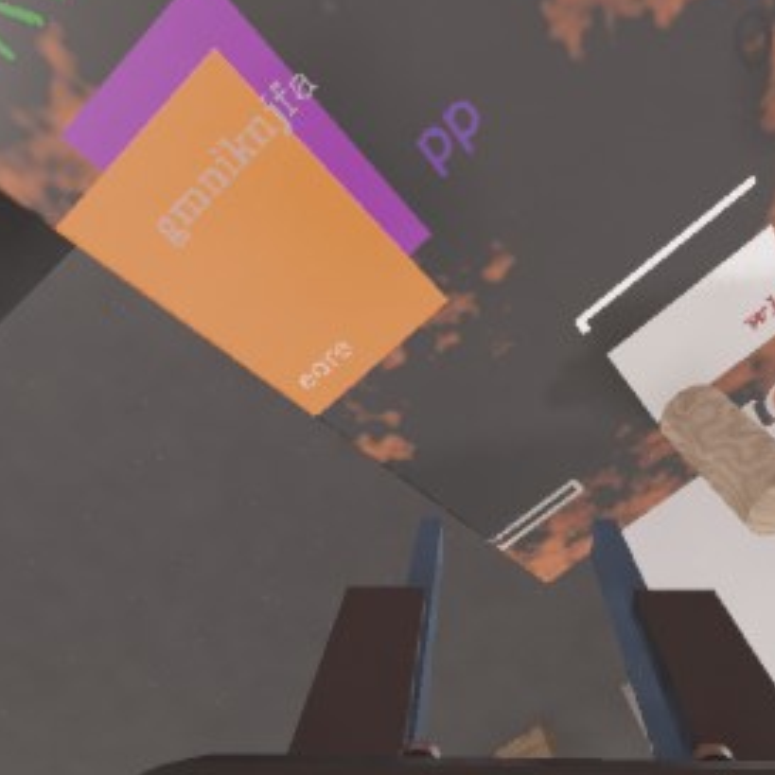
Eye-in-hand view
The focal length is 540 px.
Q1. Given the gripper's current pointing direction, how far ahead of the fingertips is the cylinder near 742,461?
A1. 6.1 cm

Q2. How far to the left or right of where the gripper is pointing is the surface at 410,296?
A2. left: 3.3 cm

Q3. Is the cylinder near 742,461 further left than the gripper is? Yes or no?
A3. no

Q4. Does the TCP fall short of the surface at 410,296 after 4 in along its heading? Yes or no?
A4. no

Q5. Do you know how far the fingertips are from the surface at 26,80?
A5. 16.1 cm

